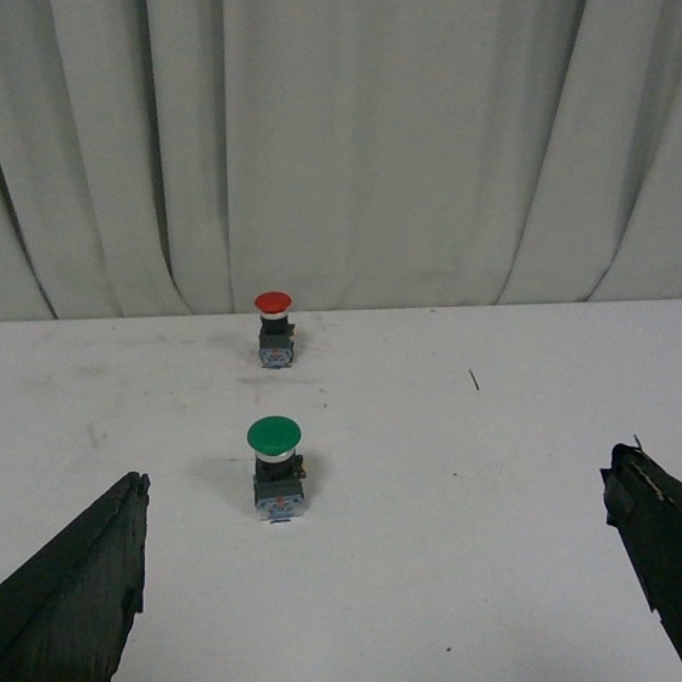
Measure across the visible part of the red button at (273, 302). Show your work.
Actual size ≈ 3.7 cm
Edges: (255, 302), (290, 302)
Size in pixels = 290 - 255 = 35 px
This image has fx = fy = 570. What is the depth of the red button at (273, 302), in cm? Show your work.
Distance from the camera = focal length * actual size / size in pixels = 570 * 3.7 / 35 = 60.3 cm
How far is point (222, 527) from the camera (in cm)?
42.5
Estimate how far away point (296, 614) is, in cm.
36.4
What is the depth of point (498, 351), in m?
0.625
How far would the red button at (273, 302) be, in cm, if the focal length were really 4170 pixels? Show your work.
Distance from the camera = focal length * actual size / size in pixels = 4170 * 3.7 / 35 = 440.8 cm
